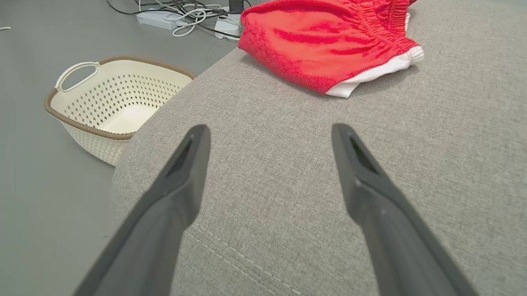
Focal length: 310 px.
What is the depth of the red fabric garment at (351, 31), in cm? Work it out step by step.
Real span ≈ 16.1 cm
Opposite edges: (256, 59), (406, 15)
Apparent span = sqrt((406 - 256)^2 + (59 - 15)^2) = 156 px
Depth = focal length * real span / apparent span = 310 * 16.1 / 156 = 32.0 cm
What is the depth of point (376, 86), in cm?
26.2
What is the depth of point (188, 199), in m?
0.08
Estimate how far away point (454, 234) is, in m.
0.17
